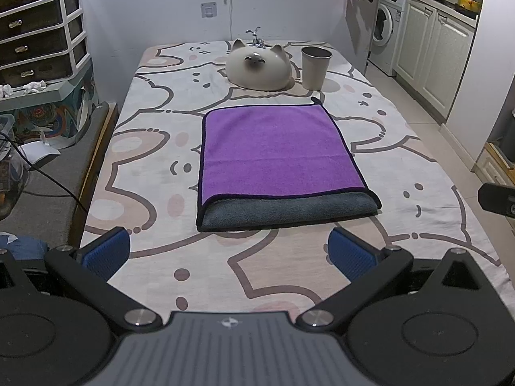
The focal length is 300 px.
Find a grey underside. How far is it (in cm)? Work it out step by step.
Location: (226, 214)
Edges: (287, 198), (288, 225)
Size in the image = sqrt((288 - 287)**2 + (225 - 198)**2) = 27 px
True size ~ 4.2 cm
Depth = focal length * true size / size in the image = 300 * 4.2 / 27 = 46.7 cm
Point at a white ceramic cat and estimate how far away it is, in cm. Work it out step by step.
Location: (264, 68)
Edges: (226, 61), (291, 70)
Size in the image = sqrt((291 - 226)**2 + (70 - 61)**2) = 66 px
True size ~ 17.4 cm
Depth = focal length * true size / size in the image = 300 * 17.4 / 66 = 79.1 cm
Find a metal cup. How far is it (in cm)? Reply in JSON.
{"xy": [315, 59], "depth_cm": 70.6}
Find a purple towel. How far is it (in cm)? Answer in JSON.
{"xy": [257, 152], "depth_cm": 57.4}
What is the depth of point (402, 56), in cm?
233.3
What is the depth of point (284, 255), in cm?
40.6
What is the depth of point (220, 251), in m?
0.414
